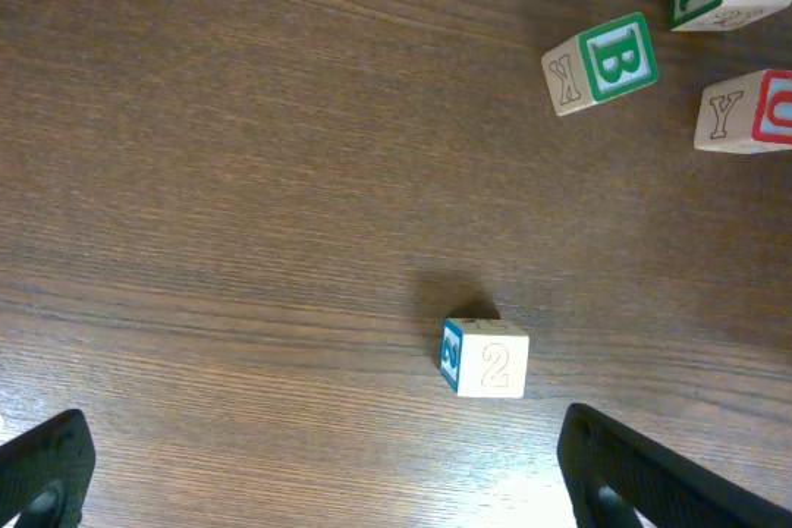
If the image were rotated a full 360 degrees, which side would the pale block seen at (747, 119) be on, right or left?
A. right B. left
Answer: A.
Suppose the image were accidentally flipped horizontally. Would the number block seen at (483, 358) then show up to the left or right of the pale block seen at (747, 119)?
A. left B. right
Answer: B.
